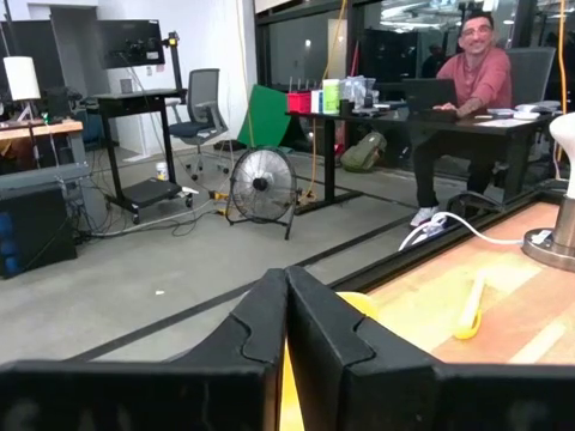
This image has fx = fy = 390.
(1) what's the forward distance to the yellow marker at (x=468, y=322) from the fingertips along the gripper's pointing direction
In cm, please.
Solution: 21.9
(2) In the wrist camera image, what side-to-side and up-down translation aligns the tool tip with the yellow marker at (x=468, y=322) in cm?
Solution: 19.9 right, then 16.5 down
